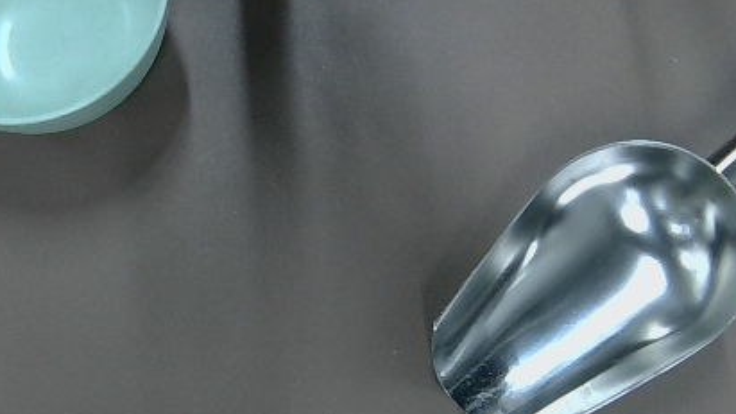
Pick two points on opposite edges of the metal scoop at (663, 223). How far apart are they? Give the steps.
Real span: about 9.2 cm
Endpoints: (617, 143), (723, 328)
Span in the image = sqrt((723 - 617)^2 + (328 - 143)^2) = 213 px
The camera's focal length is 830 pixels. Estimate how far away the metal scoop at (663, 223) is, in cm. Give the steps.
Depth = focal length * real span / span in the image = 830 * 9.2 / 213 = 35.8 cm
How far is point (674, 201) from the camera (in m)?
0.368
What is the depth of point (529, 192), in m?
0.405
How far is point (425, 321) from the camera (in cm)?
39.6
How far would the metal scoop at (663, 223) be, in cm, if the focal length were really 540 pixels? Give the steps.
Depth = focal length * real span / span in the image = 540 * 9.2 / 213 = 23.3 cm
